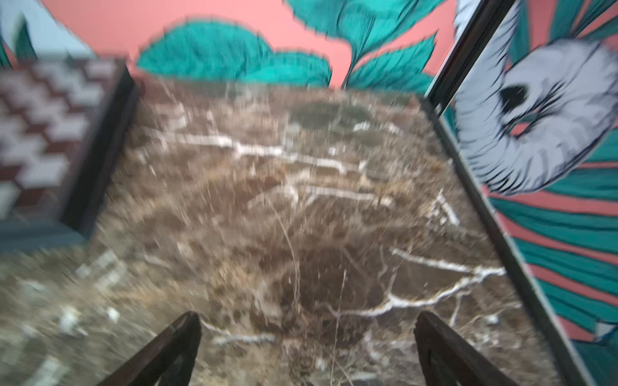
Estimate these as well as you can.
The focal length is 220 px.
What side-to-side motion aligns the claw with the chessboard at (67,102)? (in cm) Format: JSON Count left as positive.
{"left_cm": 27.3}
